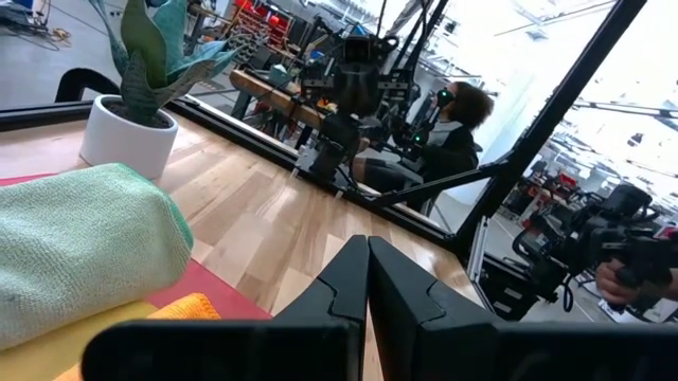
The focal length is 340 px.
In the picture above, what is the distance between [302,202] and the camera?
25.48 inches

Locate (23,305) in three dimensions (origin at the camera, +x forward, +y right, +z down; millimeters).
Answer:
(164, -153, 54)

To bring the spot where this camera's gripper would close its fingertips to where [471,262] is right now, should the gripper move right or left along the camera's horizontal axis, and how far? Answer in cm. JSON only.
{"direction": "right", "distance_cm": 27.0}

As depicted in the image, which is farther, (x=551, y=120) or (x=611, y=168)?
(x=611, y=168)

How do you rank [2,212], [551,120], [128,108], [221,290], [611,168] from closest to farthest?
[2,212], [221,290], [128,108], [551,120], [611,168]

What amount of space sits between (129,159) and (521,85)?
567.8 cm

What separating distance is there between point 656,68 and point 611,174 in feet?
4.535

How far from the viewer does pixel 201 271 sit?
0.360 meters

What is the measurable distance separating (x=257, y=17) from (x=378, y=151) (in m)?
4.348

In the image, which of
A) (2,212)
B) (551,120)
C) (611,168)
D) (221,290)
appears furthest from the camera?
(611,168)

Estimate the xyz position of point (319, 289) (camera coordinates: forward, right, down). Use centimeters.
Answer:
(6.9, -0.4, 1.9)

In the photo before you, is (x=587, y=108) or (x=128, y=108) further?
(x=587, y=108)

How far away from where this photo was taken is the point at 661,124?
4397mm

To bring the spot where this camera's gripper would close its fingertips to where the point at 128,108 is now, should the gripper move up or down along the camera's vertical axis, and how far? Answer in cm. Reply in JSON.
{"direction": "up", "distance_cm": 12.7}

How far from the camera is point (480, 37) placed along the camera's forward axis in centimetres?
501.0

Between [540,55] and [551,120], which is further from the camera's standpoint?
[540,55]

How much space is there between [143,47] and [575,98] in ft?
2.486

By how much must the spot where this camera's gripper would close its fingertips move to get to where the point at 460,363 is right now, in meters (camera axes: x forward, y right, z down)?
(-0.065, 0.006, 0.003)

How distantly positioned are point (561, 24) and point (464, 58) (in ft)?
4.307

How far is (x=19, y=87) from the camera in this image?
2.432m

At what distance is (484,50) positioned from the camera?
198.65 inches

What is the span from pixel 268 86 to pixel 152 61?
1.509 metres

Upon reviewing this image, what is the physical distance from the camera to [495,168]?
0.746 metres

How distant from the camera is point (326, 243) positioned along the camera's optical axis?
0.548 meters

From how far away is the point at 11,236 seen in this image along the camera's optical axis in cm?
17.8

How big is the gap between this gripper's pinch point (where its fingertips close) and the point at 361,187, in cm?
69.1

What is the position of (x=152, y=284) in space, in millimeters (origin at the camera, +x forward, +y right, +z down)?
(230, -128, 61)
